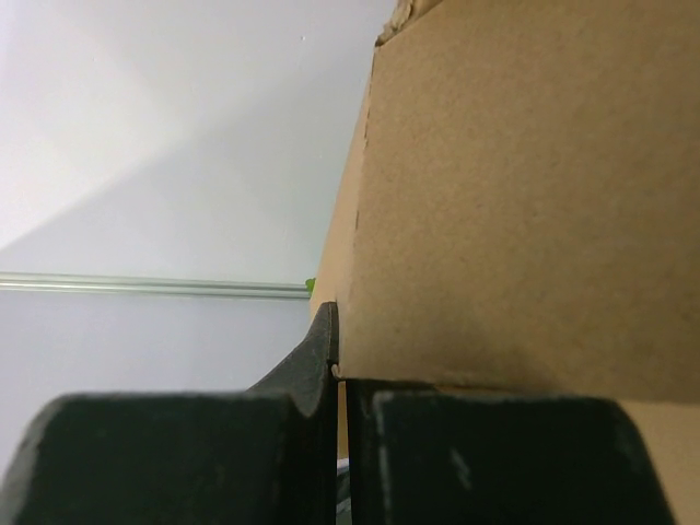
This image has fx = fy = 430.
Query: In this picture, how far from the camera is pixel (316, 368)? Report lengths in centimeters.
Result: Around 9.1 centimeters.
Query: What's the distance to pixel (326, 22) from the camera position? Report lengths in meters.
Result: Looks like 0.532 meters.
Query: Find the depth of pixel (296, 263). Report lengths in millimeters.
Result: Roughly 955 millimeters from the viewpoint.
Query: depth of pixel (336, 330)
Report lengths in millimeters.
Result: Roughly 117 millimeters.
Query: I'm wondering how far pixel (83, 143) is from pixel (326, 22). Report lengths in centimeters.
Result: 43.1 centimeters or so.
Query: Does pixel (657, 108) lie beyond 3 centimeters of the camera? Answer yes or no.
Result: yes
